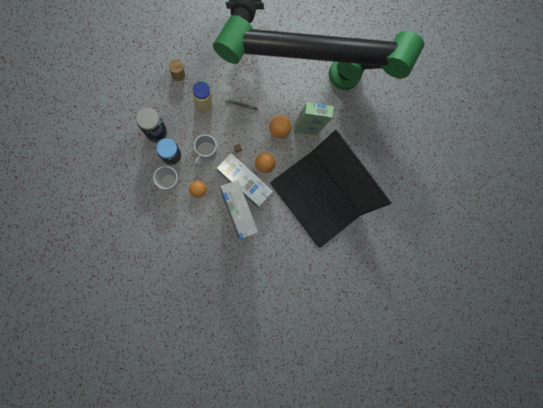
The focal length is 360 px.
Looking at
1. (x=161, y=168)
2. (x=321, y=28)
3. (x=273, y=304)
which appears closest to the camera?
(x=161, y=168)

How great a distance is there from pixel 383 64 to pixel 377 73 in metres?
0.297

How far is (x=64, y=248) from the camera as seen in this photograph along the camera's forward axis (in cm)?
121.5

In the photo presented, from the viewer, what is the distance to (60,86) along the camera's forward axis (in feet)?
4.154

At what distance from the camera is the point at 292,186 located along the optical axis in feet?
4.339

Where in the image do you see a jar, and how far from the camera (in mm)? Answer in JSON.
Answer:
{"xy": [168, 151], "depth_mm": 1186}

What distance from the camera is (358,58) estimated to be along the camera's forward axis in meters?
1.121

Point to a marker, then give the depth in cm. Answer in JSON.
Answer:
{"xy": [240, 104], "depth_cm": 132.9}

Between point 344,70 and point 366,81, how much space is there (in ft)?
0.565

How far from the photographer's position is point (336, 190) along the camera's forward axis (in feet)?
4.401

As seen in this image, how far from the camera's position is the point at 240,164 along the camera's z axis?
124.8cm

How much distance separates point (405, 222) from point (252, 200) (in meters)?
0.602

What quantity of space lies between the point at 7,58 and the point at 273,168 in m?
1.004

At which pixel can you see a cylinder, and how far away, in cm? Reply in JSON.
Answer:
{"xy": [176, 70], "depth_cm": 125.7}

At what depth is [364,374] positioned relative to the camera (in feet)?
4.264

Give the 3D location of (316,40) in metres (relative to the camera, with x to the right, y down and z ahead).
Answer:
(0.139, -0.502, 1.103)

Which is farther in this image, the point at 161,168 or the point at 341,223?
the point at 341,223

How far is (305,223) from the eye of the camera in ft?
4.314

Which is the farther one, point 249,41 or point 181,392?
point 181,392

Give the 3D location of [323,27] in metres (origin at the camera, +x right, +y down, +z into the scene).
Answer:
(0.205, -0.694, 1.414)
